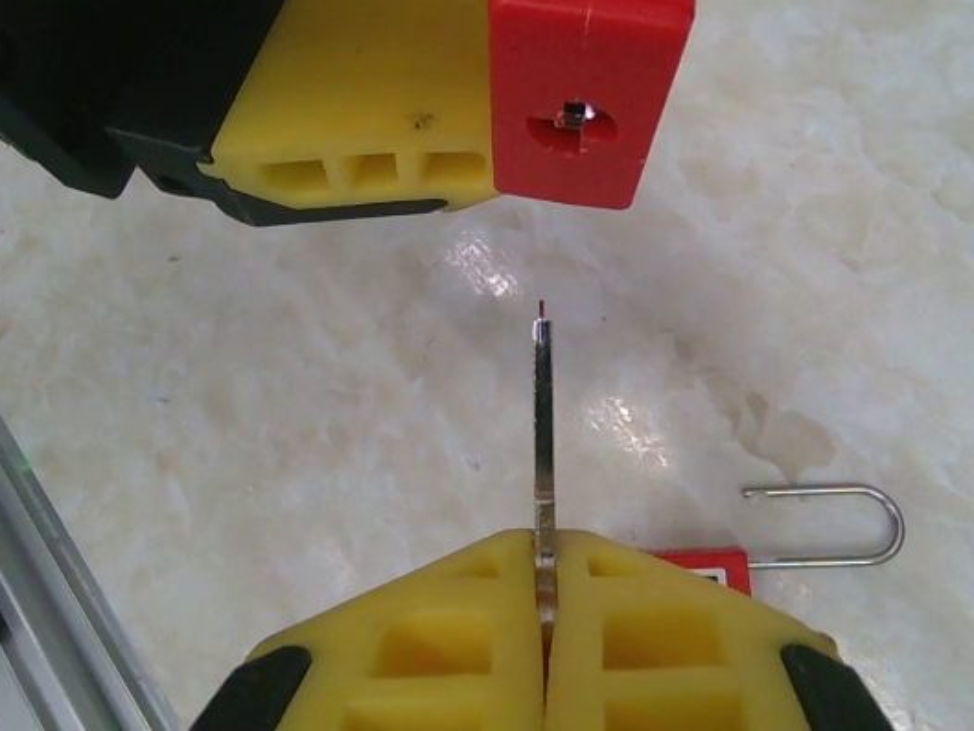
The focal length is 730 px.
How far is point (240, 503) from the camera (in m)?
0.332
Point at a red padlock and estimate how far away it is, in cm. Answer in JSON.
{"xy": [591, 41], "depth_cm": 7.3}
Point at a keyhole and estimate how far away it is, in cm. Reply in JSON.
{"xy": [573, 122], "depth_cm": 8.7}
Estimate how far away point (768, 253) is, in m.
0.303
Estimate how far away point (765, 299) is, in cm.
30.0
